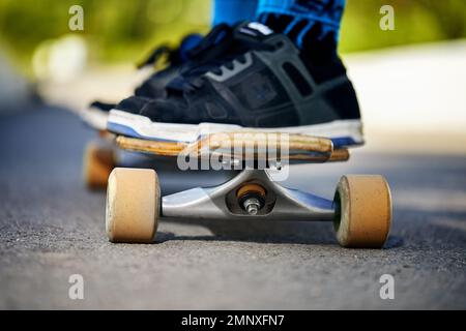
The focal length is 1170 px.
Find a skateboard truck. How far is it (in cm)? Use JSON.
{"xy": [246, 197], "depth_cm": 117.0}
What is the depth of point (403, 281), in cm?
104.5
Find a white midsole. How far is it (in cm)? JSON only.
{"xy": [209, 128], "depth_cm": 119.5}
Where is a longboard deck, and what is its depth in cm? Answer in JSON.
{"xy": [242, 148], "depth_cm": 113.0}
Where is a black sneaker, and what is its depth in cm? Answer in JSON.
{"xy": [251, 95], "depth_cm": 122.8}
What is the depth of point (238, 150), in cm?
113.1
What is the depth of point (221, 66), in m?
1.251
